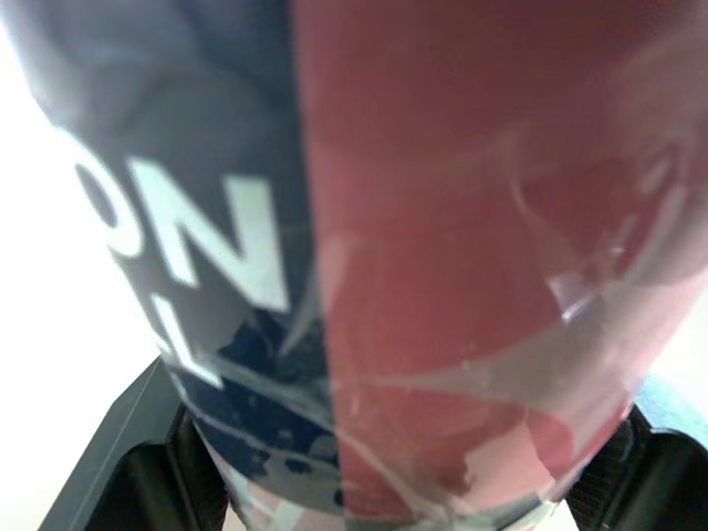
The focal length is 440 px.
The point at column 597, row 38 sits 3 centimetres from the camera.
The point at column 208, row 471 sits 7 centimetres from the camera.
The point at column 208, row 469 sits 7 centimetres from the camera.
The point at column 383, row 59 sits 3 centimetres from the camera.
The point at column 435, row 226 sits 4 centimetres from the camera.
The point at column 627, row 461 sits 6 centimetres from the camera.
